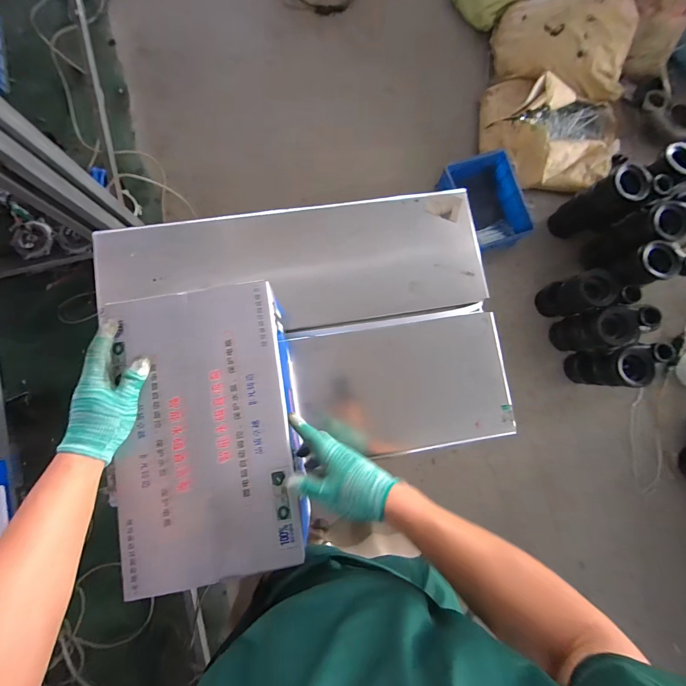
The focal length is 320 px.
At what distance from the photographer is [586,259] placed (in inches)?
52.69

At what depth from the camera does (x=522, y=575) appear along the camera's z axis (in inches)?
12.96

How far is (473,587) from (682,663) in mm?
1659

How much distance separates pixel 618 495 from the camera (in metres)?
1.33

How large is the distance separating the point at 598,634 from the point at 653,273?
4.245 ft

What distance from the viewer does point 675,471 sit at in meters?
1.35

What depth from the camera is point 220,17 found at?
1.51 metres

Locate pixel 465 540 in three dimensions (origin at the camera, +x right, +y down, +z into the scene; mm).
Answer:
(138, 224, 358)

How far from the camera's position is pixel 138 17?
1.42 metres

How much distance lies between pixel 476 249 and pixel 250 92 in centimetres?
161.3

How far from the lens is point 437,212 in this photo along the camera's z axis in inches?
26.72

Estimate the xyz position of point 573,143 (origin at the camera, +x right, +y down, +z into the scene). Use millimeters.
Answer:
(1020, -879, 1394)

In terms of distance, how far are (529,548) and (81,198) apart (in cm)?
201.1

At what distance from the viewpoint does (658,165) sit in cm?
116.7

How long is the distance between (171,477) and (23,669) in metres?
0.19

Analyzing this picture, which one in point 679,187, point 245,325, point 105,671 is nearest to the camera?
point 245,325

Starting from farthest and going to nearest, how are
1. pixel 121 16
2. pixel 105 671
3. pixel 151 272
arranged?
1. pixel 121 16
2. pixel 105 671
3. pixel 151 272

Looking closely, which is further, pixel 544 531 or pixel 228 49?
pixel 228 49

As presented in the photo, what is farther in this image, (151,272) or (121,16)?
(121,16)

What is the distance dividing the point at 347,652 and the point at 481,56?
213.8 centimetres

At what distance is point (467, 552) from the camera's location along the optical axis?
1.159 ft

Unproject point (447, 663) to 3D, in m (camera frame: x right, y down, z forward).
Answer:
(0.078, 0.237, 0.233)
